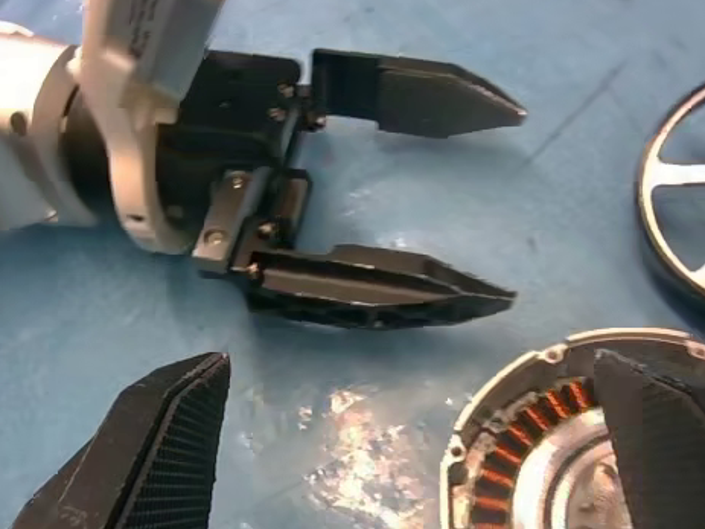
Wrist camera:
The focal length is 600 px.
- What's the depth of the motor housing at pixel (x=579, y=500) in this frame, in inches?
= 5.4
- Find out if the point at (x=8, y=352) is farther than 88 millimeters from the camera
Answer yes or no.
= Yes
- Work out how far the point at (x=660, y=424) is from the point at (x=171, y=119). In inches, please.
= 5.6
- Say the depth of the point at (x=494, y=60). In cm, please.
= 25.7
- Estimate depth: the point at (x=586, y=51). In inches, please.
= 9.8
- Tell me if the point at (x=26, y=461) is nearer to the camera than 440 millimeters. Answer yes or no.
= Yes
